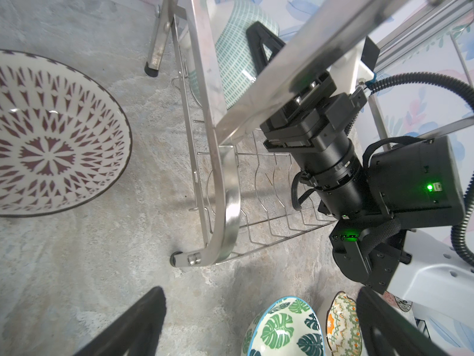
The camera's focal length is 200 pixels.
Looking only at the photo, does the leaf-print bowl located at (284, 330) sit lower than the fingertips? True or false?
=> true
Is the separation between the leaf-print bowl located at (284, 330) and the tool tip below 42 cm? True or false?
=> true
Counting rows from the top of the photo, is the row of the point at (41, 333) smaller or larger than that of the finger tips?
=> larger
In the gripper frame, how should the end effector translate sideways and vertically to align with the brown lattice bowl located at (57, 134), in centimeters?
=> left by 18.4 cm; up by 4.4 cm
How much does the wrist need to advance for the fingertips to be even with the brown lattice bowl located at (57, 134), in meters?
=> about 0.120 m
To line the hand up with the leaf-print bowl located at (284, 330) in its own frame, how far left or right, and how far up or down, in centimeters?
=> right by 3.2 cm; down by 21.0 cm
